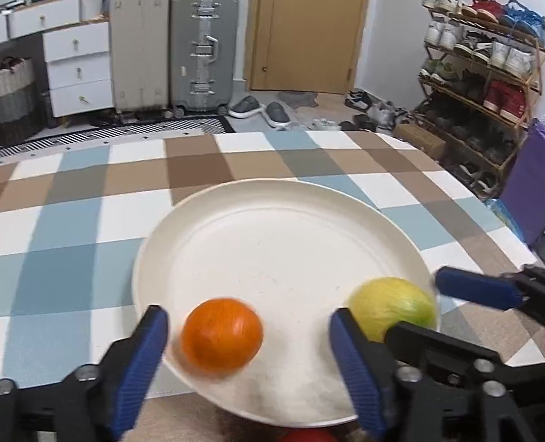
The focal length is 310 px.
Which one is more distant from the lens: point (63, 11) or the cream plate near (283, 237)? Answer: point (63, 11)
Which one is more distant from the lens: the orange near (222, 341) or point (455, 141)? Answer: point (455, 141)
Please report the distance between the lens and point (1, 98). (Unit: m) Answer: approximately 1.171m
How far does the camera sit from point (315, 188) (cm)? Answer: approximately 29.5cm
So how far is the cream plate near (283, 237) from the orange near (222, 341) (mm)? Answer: approximately 133mm
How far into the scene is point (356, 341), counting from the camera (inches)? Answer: approximately 3.7in
